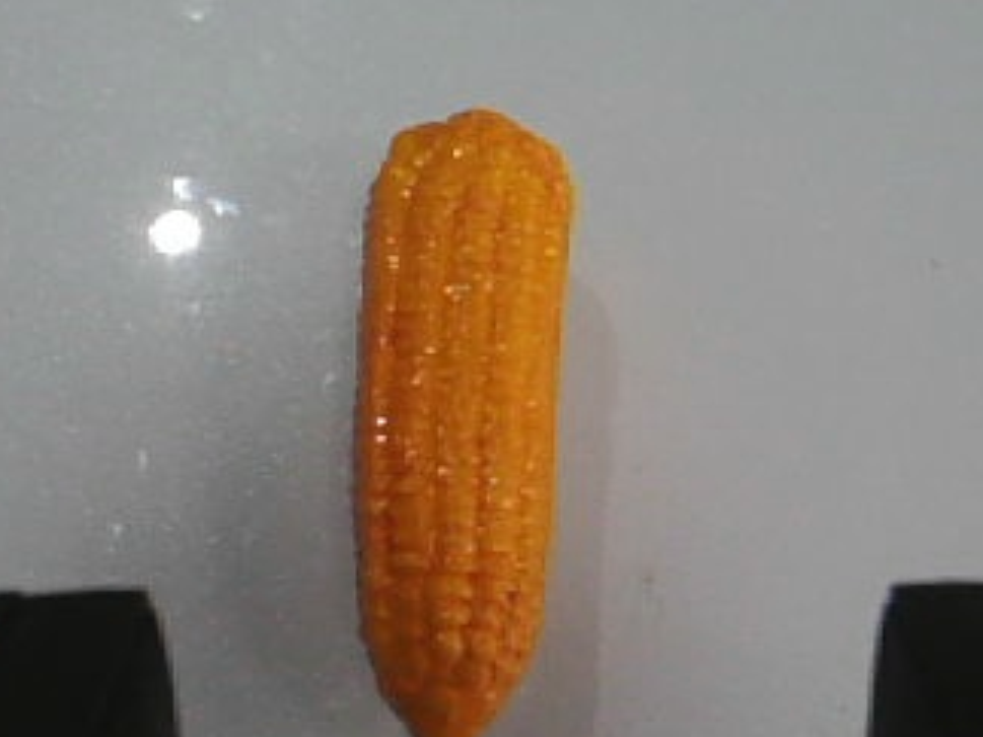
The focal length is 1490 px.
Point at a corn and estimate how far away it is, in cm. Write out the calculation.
Pixel: (473, 193)
Edge pixels: (357, 425), (554, 438)
Size in the image = √((554 − 357)² + (438 − 425)²) = 197 px
Real size ≈ 4.0 cm
Depth = focal length × real size / size in the image = 1490 × 4.0 / 197 = 30.3 cm
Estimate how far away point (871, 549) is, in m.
0.324
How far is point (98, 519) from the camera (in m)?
0.330
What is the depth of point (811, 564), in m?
0.323
